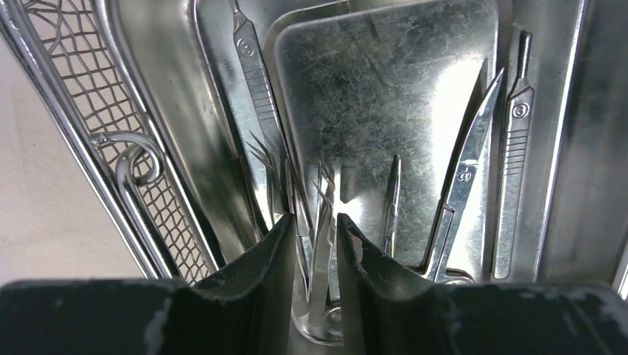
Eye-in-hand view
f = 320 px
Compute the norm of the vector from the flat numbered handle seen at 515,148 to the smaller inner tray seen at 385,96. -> The distance of the flat numbered handle seen at 515,148 from the smaller inner tray seen at 385,96 is about 0.064 metres.
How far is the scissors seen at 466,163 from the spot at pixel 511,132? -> The estimated distance from the spot at pixel 511,132 to the scissors seen at 466,163 is 0.022 metres.
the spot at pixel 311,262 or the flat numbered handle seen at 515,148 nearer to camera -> Depth-wise, of the spot at pixel 311,262 and the flat numbered handle seen at 515,148, the nearer is the flat numbered handle seen at 515,148.
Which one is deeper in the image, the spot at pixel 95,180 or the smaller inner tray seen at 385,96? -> Of the smaller inner tray seen at 385,96 and the spot at pixel 95,180, the one with the larger depth is the smaller inner tray seen at 385,96.
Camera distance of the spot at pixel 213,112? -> The spot at pixel 213,112 lies at roughly 0.139 metres from the camera.
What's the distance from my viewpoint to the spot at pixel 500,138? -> The camera's distance to the spot at pixel 500,138 comes out to 0.139 metres.
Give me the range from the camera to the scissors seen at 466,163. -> The scissors seen at 466,163 appear at a camera distance of 0.143 metres.
